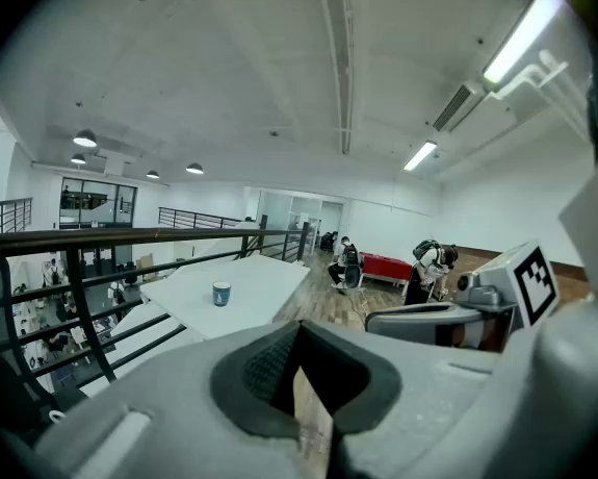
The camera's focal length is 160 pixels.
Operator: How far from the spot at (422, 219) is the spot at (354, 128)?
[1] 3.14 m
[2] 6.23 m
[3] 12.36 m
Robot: 1
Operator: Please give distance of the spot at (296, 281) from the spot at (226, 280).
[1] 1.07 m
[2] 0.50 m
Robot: 2
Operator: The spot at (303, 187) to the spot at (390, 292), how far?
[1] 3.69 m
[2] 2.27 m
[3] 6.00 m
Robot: 1
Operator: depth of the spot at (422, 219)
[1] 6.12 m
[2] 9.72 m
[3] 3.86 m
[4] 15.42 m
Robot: 3
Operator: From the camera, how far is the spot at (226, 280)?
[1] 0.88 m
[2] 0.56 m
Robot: 1
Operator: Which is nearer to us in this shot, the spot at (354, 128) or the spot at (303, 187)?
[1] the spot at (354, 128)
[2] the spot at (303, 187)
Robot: 1
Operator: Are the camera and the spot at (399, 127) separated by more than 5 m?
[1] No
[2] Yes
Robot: 1
